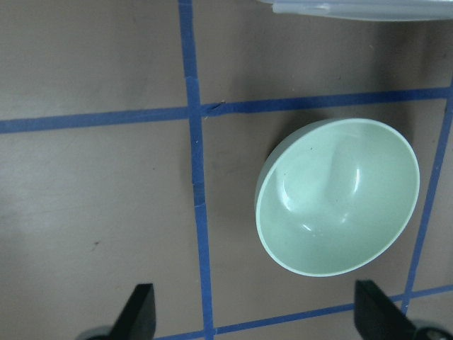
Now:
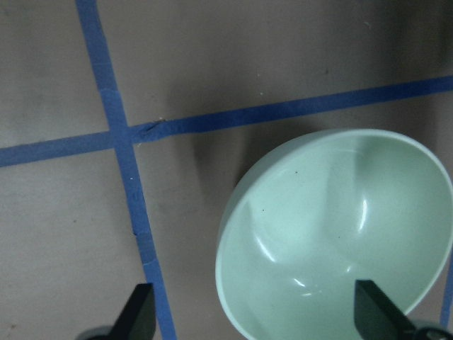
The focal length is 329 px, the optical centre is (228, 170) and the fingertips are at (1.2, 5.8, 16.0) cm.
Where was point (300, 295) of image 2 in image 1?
[307, 236]
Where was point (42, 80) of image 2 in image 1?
[149, 67]
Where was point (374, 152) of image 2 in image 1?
[367, 137]
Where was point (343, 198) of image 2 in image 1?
[342, 171]
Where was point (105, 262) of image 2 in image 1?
[169, 201]
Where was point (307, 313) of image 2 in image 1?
[311, 248]
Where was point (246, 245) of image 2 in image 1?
[271, 198]
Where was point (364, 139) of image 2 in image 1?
[361, 126]
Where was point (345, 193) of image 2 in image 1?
[344, 167]
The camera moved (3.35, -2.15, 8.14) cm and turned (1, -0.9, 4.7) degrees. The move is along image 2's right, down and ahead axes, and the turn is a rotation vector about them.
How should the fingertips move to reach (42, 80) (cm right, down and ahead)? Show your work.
In image 1: (149, 67)
Lens distortion: small
With the camera's turn undone = (149, 67) rotated by (-1, 0.9, -4.7) degrees = (147, 80)
Parallax in x = 147 - 42 = 105 px
Pixels from centre = 147 - 228 = -81 px
Depth = (focal length * move right - pixels from centre * move ahead) / parallax = (329 * 3.35 - (-81) * 8.14) / 105 = (1102.15 - (-659.34)) / 105 = 1761.49 / 105 = 16.8 cm
Right of the camera = (x - centre x) * depth / focal length = (42 - 228) * 16.8 / 329 = -9.5 cm
Down from the camera = (y - centre y) * depth / focal length = (80 - 170) * 16.8 / 329 = -4.6 cm
From the fingertips = (right, down, depth) - fingertips = (-9.5, -4.6, 16.8) - (1.2, 5.8, 16.0) = (-10.7, -10.4, 0.8) cm
If I closed now, would that point be between the fingertips? no
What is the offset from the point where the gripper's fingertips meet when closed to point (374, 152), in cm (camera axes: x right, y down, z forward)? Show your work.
In image 1: (367, 137)
Lens distortion: small
With the camera's turn undone = (367, 137) rotated by (-1, 0.9, -4.7) degrees = (370, 131)
Parallax in y = 131 - 152 = -21 px
Pixels from centre = 131 - 170 = -39 px
Depth = (focal length * move down - pixels from centre * move ahead) / parallax = (329 * (-2.15) - (-39) * 8.14) / (-21) = (-707.35 - (-317.46)) / (-21) = -389.89 / (-21) = 18.6 cm
Right of the camera = (x - centre x) * depth / focal length = (374 - 228) * 18.6 / 329 = 8.3 cm
Down from the camera = (y - centre y) * depth / focal length = (152 - 170) * 18.6 / 329 = -1.0 cm
From the fingertips = (right, down, depth) - fingertips = (8.3, -1.0, 18.6) - (1.2, 5.8, 16.0) = (7.1, -6.8, 2.6) cm
If I closed now, would that point be between the fingertips? no
